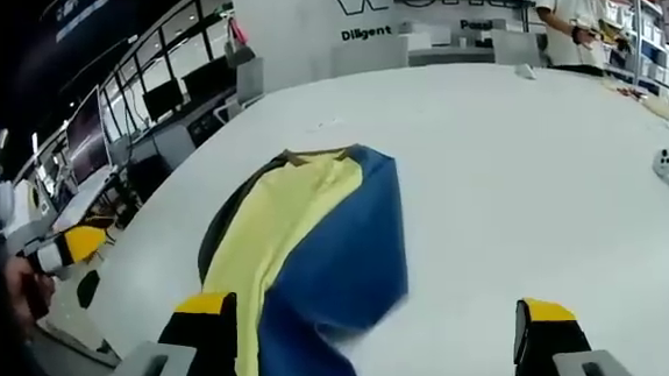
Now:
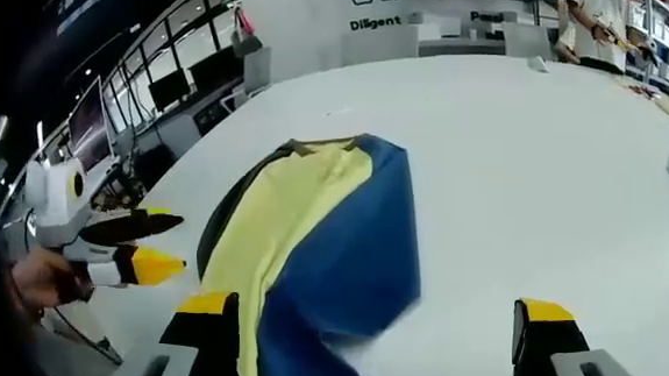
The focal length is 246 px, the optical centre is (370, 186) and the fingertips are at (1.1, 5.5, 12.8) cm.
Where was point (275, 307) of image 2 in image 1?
[274, 305]
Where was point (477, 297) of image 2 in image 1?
[462, 294]
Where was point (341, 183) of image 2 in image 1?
[333, 191]
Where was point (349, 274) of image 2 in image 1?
[342, 274]
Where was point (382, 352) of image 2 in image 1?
[373, 345]
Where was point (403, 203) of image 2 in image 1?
[391, 210]
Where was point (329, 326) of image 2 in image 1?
[325, 319]
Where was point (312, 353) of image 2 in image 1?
[309, 345]
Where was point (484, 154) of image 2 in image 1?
[469, 161]
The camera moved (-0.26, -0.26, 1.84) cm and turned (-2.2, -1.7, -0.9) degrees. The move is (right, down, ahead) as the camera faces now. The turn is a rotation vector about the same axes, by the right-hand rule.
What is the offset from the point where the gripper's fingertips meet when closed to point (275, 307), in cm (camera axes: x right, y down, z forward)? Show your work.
Match in image 1: (274, 305)
Lens distortion: significant, but it mostly cancels in the depth
Corrected for the turn = (274, 305) rotated by (2.2, 1.7, 0.9) degrees = (282, 291)
Disparity in y = 291 − 307 = -16 px
Pixels from centre = 291 − 186 = 105 px
Depth = (focal length × move down − pixels from centre × move ahead) / disparity = (246 × (-0.26) − 105 × 1.84) / (-16) = (-63.96 − 193.2) / (-16) = -257.16 / (-16) = 16.1 cm
Right of the camera ≈ -7.2 cm
Down from the camera ≈ 9.2 cm
Offset = (right, down, depth) − fingertips = (-7.2, 9.2, 16.1) − (1.1, 5.5, 12.8) = (-8.3, 3.7, 3.3) cm
If I closed now, would that point be between the fingertips? no
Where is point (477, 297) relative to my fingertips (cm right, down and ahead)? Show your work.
Match in image 1: (462, 294)
Lens distortion: too large to triangulate
Depth ≈ 17.1 cm
Right of the camera ≈ 8.7 cm
Down from the camera ≈ 9.0 cm
Offset = (right, down, depth) − fingertips = (8.7, 9.0, 17.1) − (1.1, 5.5, 12.8) = (7.6, 3.5, 4.3) cm
If I closed now, would that point be between the fingertips? no
